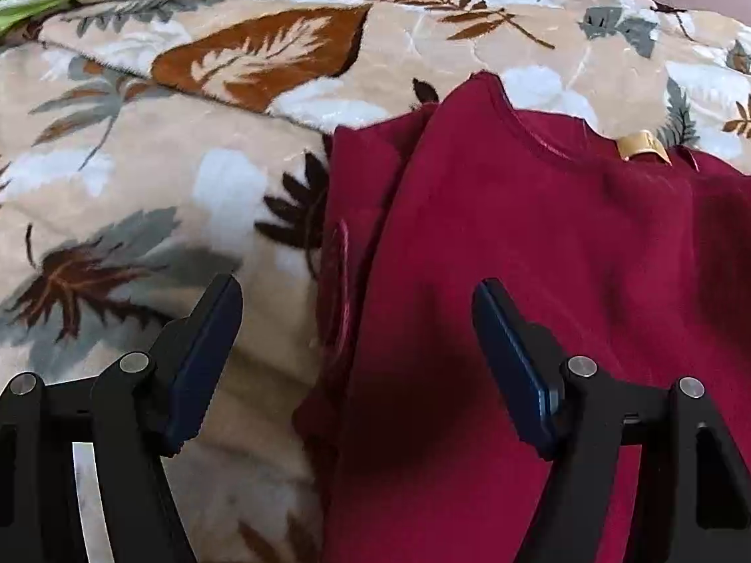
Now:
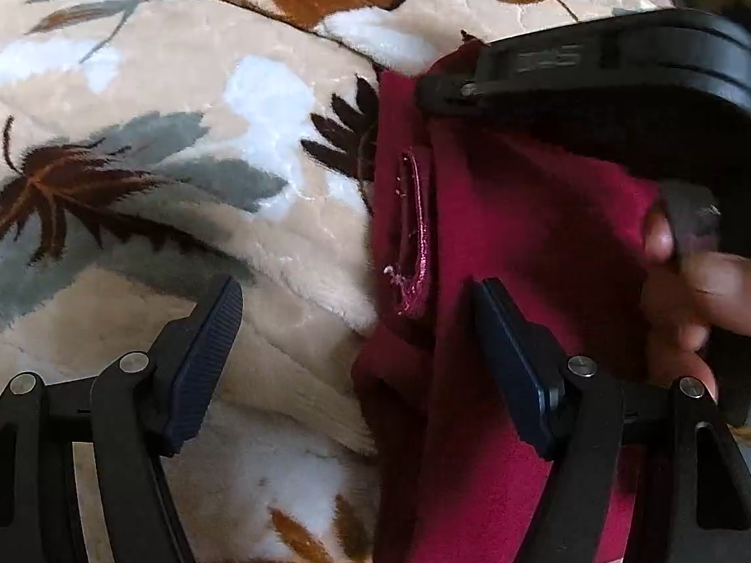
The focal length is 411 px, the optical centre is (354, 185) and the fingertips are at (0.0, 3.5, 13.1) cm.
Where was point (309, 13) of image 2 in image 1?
[259, 98]
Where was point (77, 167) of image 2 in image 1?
[82, 266]
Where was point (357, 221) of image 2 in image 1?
[301, 289]
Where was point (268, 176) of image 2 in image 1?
[227, 259]
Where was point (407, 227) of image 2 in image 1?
[337, 291]
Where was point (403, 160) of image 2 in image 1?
[336, 230]
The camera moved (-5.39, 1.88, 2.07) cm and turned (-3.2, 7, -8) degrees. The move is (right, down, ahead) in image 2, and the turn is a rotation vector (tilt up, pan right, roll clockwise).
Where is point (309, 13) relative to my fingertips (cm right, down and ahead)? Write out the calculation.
In image 1: (259, 98)
Lens distortion: small
Without the rotation = (259, 98) rotated by (3.2, -7, 8) degrees = (218, 54)
Parallax in x = 218 - 309 = -91 px
Pixels from centre = 218 - 354 = -136 px
Depth = (focal length · move right - pixels from centre · move ahead) / parallax = (411 · (-5.39) - (-136) · 2.07) / (-91) = (-2215.29 - (-281.52)) / (-91) = -1933.77 / (-91) = 21.3 cm
Right of the camera ≈ -2.5 cm
Down from the camera ≈ -9.6 cm
From the fingertips = (right, down, depth) - fingertips = (-2.5, -9.6, 21.3) - (0.0, 3.5, 13.1) = (-2.5, -13.1, 8.2) cm
Between the fingers? no
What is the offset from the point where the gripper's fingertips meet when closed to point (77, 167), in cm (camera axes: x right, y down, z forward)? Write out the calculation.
In image 1: (82, 266)
Lens distortion: too large to triangulate
Depth ≈ 14.0 cm
Right of the camera ≈ -11.3 cm
Down from the camera ≈ -0.7 cm
From the fingertips = (right, down, depth) - fingertips = (-11.3, -0.7, 14.0) - (0.0, 3.5, 13.1) = (-11.3, -4.2, 0.9) cm
Between the fingers? no
